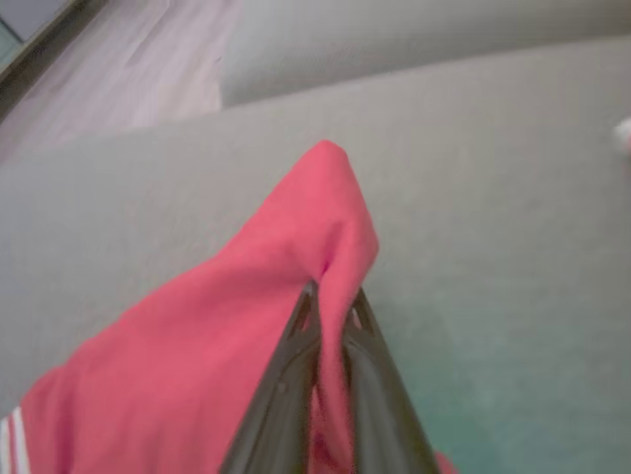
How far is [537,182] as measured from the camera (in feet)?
0.507

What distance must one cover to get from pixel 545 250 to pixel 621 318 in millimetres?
38

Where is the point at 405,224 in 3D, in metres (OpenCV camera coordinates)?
(0.046, -0.006, 0.165)

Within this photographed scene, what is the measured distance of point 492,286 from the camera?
0.137 metres

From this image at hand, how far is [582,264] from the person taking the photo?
0.129 meters

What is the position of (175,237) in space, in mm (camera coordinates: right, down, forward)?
(-93, 0, 218)

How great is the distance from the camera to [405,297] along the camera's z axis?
5.77 inches

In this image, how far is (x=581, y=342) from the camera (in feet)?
0.380

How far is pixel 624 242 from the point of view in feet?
0.420

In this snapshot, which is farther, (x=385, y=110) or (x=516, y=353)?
(x=385, y=110)

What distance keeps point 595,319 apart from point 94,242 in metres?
0.309

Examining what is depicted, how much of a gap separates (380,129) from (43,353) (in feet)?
0.879

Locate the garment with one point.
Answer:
[221, 315]

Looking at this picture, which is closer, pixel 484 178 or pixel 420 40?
pixel 484 178

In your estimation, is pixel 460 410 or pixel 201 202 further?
pixel 201 202

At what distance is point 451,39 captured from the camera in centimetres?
31.9

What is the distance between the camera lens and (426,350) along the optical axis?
0.133 m
